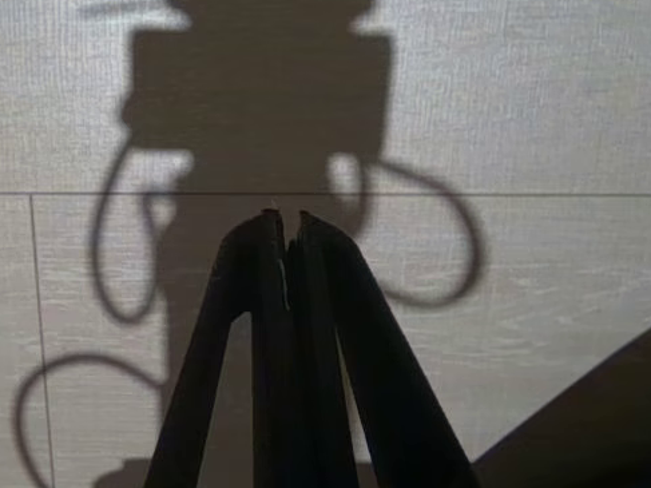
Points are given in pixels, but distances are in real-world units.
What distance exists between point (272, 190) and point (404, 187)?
0.222 feet

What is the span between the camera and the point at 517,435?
1.667 feet

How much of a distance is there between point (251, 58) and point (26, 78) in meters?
0.11

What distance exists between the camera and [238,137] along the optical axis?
1.441ft

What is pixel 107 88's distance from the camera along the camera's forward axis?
424mm

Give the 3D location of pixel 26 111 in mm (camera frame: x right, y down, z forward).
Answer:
(-150, -66, 423)

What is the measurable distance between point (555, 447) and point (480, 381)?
0.204 ft

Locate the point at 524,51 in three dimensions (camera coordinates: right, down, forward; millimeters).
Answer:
(94, -93, 443)

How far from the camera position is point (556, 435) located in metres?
0.51

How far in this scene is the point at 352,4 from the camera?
42.6cm

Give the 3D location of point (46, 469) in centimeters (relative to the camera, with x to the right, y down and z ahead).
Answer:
(-16.3, 13.2, 48.5)

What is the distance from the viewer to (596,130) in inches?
18.08

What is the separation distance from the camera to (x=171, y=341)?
469mm

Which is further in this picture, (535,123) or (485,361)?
(485,361)

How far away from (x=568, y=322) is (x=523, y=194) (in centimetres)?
7.9

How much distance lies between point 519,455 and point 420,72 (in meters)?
0.23

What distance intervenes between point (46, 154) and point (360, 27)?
168 millimetres

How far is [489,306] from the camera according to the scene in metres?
0.48

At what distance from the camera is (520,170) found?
461mm
